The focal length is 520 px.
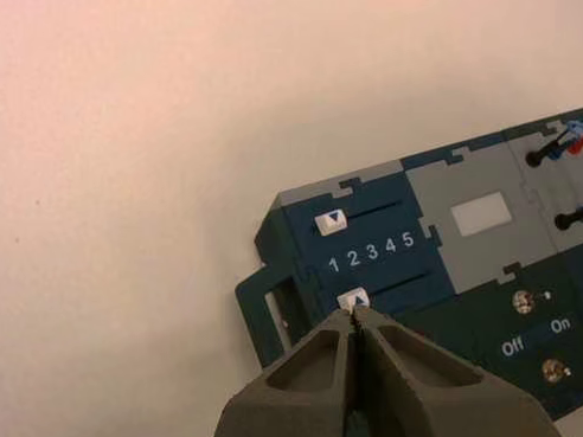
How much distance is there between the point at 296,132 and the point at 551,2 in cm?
37.0

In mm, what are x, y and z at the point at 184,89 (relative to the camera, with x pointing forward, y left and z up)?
(465, 94, 114)

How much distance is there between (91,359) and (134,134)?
186 millimetres

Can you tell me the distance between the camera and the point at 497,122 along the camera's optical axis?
0.53 meters

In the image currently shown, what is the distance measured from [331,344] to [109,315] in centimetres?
32.6

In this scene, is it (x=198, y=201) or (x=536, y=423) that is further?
(x=198, y=201)

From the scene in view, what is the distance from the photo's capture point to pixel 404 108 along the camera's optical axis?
20.05 inches

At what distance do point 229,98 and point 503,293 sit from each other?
0.939 ft

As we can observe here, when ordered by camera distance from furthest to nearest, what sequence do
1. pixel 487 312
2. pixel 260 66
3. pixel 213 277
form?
1. pixel 260 66
2. pixel 213 277
3. pixel 487 312

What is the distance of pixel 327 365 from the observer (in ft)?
0.33

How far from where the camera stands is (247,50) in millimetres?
490

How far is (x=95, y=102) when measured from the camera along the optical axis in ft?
1.46

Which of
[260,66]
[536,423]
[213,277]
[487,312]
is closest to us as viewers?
[536,423]

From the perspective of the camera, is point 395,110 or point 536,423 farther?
point 395,110

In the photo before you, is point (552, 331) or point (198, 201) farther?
point (198, 201)

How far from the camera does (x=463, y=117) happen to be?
1.711 ft

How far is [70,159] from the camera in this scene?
42.6 centimetres

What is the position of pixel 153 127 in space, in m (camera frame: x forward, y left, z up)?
(0.449, 0.117, 0.078)

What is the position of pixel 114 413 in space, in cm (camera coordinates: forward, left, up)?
(37.8, 13.0, -14.4)

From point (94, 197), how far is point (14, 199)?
0.06m

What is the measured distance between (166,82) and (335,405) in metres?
0.43

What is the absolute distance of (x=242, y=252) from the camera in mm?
434

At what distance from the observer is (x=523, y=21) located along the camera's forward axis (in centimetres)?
57.8
